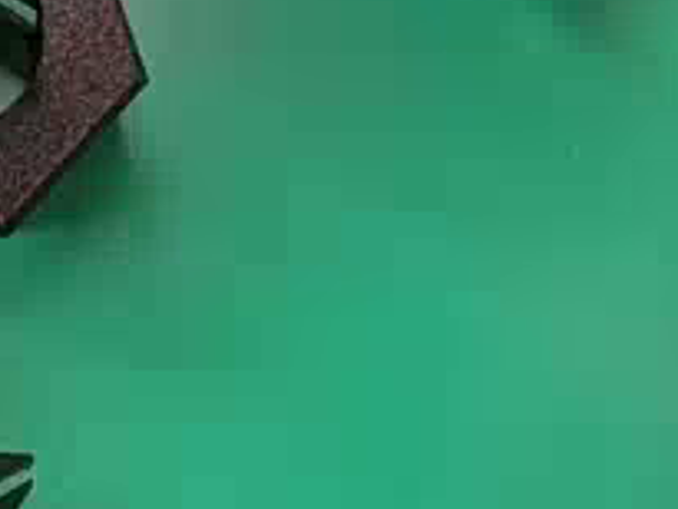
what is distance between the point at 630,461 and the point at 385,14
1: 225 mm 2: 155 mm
1
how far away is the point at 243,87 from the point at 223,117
13 mm
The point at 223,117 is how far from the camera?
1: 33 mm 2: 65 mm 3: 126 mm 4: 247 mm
4
